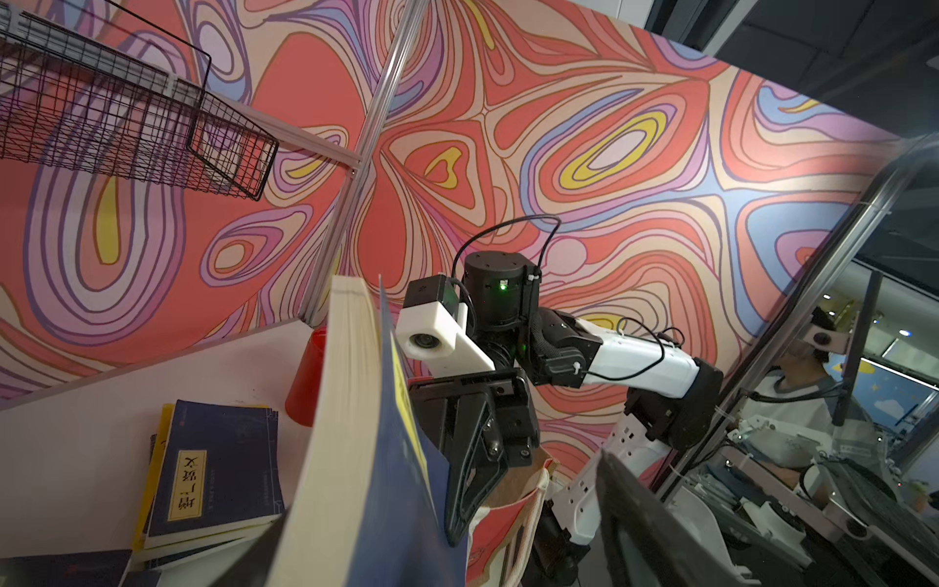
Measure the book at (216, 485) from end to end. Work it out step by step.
Real span ≈ 18.3 cm
Edge pixels: (212, 534), (225, 405)
Span in pixels = sqrt((225 - 212)^2 + (534 - 405)^2) = 130 px
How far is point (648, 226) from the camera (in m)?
0.72
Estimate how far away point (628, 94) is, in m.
0.70
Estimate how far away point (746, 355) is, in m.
0.70
